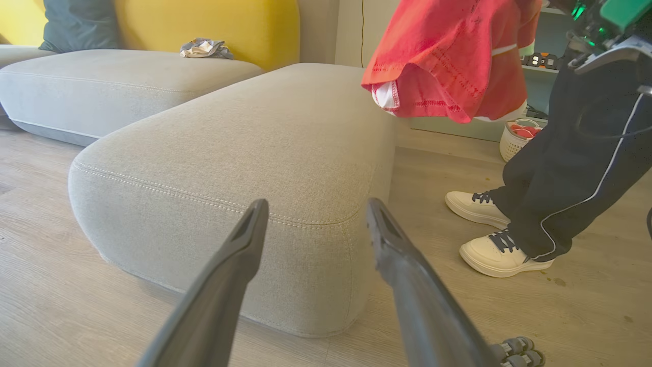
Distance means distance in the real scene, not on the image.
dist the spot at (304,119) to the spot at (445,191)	73.7 cm.
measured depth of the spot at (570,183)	52.5 cm.
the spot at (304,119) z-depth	51.6 cm.
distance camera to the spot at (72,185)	41.5 cm.
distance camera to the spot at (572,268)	70.3 cm.
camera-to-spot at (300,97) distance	63.4 cm.
